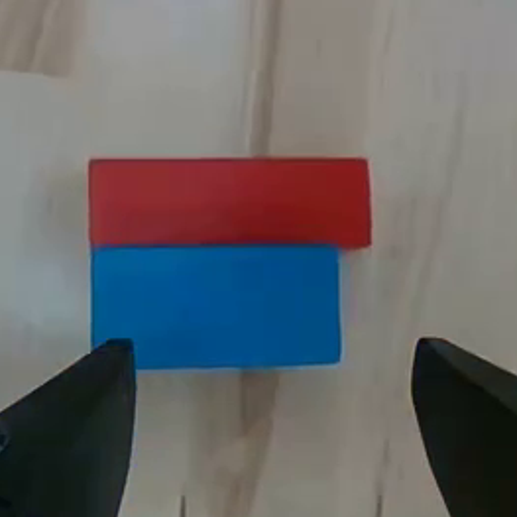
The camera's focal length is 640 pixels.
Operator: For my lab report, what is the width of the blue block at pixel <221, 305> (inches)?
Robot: Just about 1.1 inches.
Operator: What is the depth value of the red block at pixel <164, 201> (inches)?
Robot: Around 6.5 inches.
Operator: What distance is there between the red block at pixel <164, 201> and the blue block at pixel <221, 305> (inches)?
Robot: My estimate is 1.3 inches.
